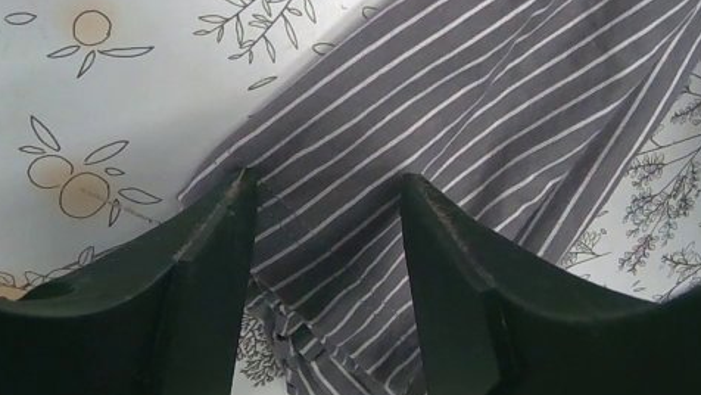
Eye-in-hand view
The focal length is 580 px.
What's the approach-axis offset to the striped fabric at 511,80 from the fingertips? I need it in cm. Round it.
3
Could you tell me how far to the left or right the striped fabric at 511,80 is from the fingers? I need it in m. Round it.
0.05 to the right
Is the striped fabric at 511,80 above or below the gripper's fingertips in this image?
above
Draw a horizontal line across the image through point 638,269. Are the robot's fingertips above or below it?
above
